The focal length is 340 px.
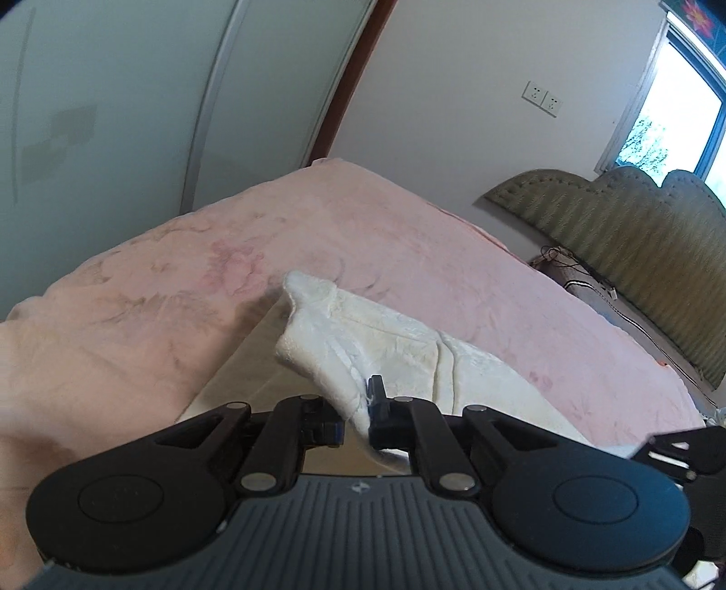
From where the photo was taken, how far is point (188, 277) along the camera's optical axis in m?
0.251

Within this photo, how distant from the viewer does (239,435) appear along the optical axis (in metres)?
0.084

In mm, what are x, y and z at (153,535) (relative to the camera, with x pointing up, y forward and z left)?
(-39, 39, 35)

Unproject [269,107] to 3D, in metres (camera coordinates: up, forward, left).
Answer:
(0.637, 0.936, 0.300)

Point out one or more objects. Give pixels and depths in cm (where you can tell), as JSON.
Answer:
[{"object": "window", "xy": [671, 118]}, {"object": "pale wardrobe", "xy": [113, 105], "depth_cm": 40.5}, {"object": "padded headboard", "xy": [635, 240], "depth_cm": 116.7}]

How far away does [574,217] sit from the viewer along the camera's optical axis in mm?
1239

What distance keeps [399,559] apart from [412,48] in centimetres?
160.2

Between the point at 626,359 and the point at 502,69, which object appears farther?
the point at 502,69

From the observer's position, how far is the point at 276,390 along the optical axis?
20.2 cm

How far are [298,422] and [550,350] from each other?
1.572 ft

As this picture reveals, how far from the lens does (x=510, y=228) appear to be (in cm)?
138.9

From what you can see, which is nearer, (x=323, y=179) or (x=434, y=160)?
(x=323, y=179)

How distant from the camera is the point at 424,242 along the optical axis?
0.521 m

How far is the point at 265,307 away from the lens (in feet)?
0.887

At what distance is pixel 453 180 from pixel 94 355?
146.8 centimetres

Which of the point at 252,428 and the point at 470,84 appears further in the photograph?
the point at 470,84

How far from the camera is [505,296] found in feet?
1.701

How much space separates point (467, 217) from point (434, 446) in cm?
150.1
